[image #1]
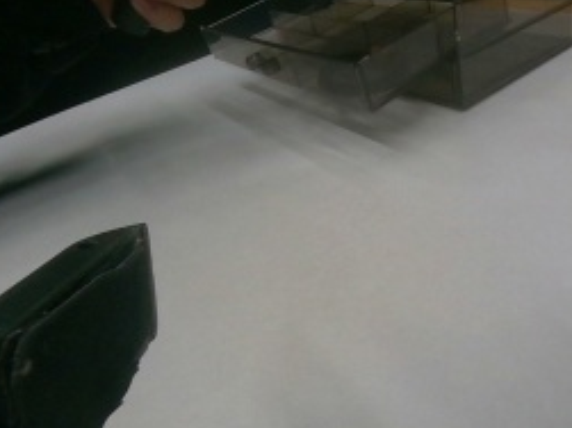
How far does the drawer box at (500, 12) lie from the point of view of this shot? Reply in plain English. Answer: The drawer box at (500, 12) sits about 30.2 cm away.
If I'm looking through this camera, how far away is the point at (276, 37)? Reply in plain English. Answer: 45.8 cm.
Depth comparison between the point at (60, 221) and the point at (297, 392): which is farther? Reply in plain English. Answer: That would be the point at (60, 221).
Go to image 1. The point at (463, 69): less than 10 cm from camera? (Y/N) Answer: N
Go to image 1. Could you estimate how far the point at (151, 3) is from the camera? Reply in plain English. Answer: Somewhere near 32.4 cm.
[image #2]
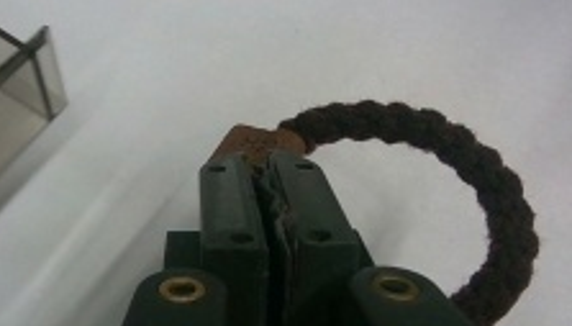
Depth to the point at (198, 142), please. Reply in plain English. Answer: The point at (198, 142) sits about 18.0 cm away.
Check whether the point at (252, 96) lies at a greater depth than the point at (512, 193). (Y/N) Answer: Y
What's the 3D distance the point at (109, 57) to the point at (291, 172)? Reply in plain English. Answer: They're about 12.4 cm apart.
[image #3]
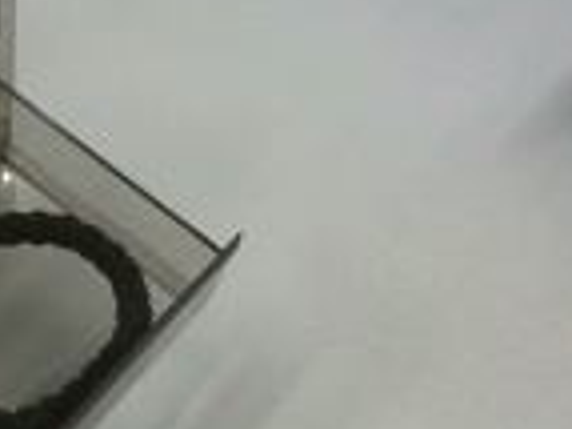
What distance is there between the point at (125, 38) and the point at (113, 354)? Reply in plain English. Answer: Estimated: 15.3 cm.
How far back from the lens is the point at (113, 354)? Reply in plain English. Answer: 19.7 cm from the camera.
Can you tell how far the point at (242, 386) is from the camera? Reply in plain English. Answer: Maybe 24.5 cm.
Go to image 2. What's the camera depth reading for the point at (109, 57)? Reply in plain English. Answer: 19.3 cm.
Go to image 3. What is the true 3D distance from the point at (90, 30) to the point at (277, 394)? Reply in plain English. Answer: It comes to 15.2 cm.
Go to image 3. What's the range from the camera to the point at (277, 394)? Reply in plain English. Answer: The point at (277, 394) sits about 24.7 cm away.
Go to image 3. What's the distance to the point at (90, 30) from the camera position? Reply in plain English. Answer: I'd estimate 31.3 cm.
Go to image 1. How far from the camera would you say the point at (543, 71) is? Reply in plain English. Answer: It's roughly 33.3 cm from the lens.
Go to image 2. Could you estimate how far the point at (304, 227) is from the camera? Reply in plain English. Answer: Approximately 8.0 cm.
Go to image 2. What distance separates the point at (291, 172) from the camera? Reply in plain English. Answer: 9.5 cm from the camera.
